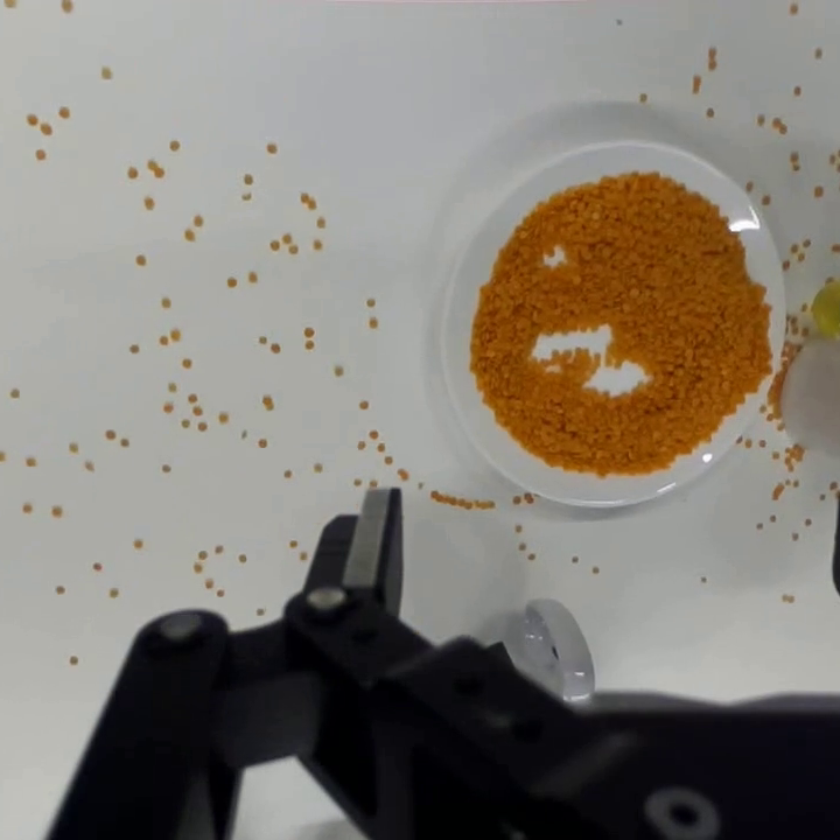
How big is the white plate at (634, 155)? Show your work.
Physical size ≈ 18.7 cm
Opposite edges: (493, 467), (736, 184)
Apparent size = sqrt((736 - 493)^2 + (467 - 184)^2) = 373 px
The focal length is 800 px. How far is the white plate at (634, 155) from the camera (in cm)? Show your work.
Distance = focal length * physical size / apparent size = 800 * 18.7 / 373 = 40.1 cm
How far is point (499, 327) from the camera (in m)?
0.40
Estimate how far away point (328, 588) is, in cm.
11.5
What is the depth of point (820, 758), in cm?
8.0
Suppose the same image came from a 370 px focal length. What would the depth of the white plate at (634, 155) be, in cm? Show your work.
Distance = focal length * physical size / apparent size = 370 * 18.7 / 373 = 18.5 cm
